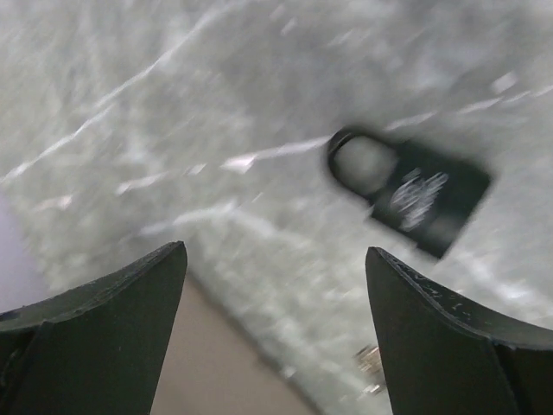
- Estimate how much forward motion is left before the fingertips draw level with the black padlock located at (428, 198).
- about 47 mm
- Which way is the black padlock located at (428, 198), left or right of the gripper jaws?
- right
